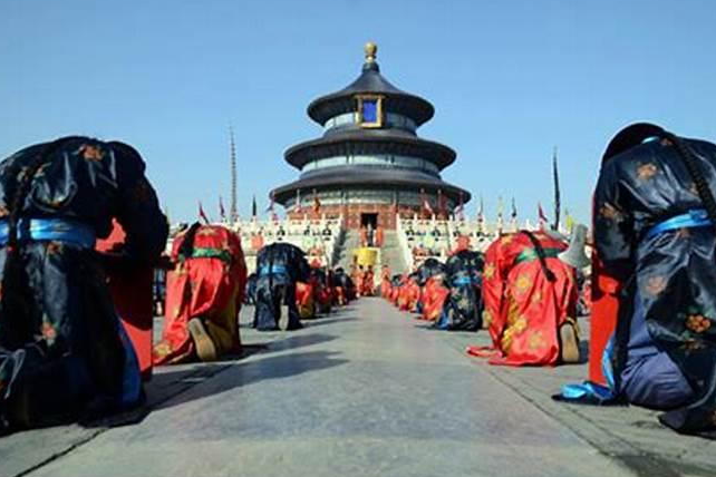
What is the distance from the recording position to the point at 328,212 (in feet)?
161

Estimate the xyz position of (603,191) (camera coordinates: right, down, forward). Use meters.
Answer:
(1.57, -0.30, 4.08)

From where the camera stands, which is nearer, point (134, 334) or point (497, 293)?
point (134, 334)

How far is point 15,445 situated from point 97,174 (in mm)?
1658

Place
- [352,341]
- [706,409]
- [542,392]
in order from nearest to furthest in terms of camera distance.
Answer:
[706,409] → [542,392] → [352,341]

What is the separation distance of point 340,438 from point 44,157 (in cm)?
248

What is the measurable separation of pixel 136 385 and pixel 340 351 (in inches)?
152

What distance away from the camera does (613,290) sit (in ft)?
14.5

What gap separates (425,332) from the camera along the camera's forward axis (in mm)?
11355

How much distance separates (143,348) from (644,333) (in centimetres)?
355

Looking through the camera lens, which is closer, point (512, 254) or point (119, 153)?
point (119, 153)

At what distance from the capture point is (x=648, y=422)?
3.60 meters

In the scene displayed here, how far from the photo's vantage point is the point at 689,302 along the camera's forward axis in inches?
140

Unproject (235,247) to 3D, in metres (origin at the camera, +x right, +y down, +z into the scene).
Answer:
(-1.54, 0.12, 8.20)

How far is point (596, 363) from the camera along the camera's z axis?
181 inches

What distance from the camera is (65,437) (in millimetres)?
3289

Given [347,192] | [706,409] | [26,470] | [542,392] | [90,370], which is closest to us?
[26,470]

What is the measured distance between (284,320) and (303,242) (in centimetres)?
2526

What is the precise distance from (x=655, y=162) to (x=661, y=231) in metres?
0.42

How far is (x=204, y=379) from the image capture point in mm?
5525

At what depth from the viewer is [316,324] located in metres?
13.4

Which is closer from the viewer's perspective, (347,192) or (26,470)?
(26,470)

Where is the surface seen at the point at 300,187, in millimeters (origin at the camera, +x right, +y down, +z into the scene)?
(-4561, -4044, 51320)
